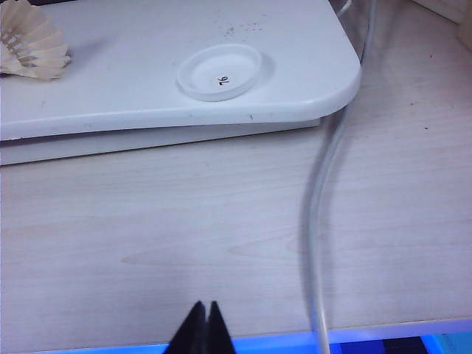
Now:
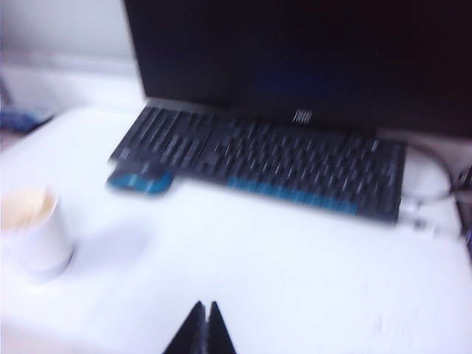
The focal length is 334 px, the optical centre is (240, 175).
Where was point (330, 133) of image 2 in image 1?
out of view
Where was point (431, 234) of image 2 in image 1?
out of view
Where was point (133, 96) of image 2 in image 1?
out of view
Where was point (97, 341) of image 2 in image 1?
out of view
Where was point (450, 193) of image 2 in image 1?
out of view
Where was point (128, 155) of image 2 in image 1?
out of view
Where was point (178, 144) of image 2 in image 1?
out of view
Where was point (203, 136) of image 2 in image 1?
out of view
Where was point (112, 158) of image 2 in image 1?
out of view
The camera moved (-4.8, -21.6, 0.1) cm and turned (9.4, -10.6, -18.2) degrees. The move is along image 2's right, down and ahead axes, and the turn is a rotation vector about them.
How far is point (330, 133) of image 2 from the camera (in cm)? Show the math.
Same point in image 1: out of view, so can't triangulate
Estimated depth ≈ 51.0 cm
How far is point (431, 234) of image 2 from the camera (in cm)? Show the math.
Same point in image 1: out of view, so can't triangulate
Estimated depth ≈ 41.6 cm
